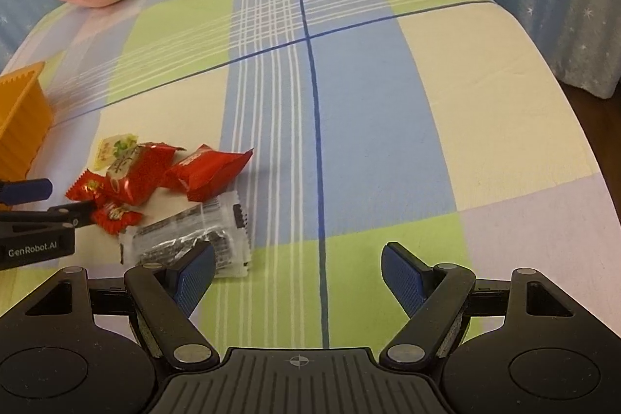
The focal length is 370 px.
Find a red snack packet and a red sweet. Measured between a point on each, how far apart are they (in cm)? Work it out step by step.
Red snack packet: at (203, 174), depth: about 20.9 cm
Red sweet: at (111, 216), depth: about 22.9 cm
Difference in the image plane: about 8.1 cm
Depth difference = 22.9 - 20.9 = 2.0 cm
Total distance = sqrt(difference in the image plane^2 + depth difference^2) = sqrt(8.1^2 + 2.0^2) = 8.3 cm
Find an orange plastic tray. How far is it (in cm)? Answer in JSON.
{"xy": [0, 130], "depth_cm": 27.3}
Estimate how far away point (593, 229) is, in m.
0.147
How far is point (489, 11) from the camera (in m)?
0.254
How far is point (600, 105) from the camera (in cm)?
92.5
